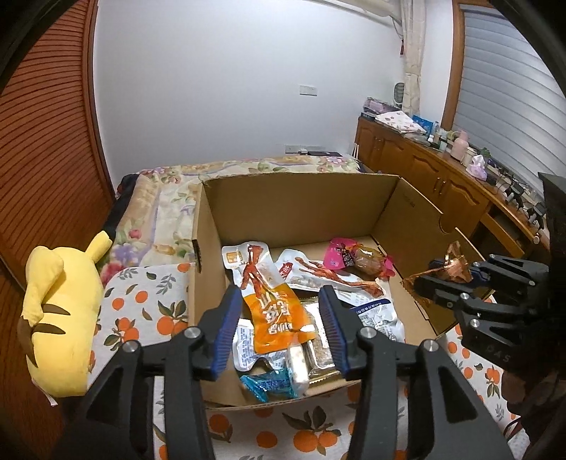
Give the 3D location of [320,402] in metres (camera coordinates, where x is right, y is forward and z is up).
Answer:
(0.041, 0.175, -0.175)

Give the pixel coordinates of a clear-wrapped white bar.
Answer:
[297, 368]

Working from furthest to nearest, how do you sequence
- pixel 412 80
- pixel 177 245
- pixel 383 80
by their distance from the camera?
pixel 383 80 > pixel 412 80 > pixel 177 245

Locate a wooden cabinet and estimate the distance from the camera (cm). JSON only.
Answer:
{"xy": [446, 185], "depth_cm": 113.0}

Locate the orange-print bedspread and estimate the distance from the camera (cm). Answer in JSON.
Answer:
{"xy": [142, 311], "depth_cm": 23.4}

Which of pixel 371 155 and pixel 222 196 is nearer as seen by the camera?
pixel 222 196

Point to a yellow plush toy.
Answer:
(57, 318)

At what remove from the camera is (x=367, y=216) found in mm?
351

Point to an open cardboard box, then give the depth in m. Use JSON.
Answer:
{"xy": [301, 209], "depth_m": 0.310}

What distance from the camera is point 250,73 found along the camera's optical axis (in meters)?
1.452

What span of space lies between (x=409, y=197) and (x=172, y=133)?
1.943m

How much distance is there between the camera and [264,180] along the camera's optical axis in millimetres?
270

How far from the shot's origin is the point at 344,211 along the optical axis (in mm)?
332

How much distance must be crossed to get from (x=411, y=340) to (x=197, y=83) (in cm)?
200.7

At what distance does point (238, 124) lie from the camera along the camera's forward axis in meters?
1.747

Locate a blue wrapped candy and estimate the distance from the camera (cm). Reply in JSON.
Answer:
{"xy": [269, 384], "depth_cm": 16.7}

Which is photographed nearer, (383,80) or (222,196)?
(222,196)

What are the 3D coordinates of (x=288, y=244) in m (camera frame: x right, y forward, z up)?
(0.011, 0.345, -0.015)

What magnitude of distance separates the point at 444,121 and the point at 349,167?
111.8cm

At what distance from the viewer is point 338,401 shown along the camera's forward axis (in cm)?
17.5

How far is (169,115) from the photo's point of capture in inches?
58.59

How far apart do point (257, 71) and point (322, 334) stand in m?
1.947

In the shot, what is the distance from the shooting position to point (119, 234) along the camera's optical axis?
1.883 ft
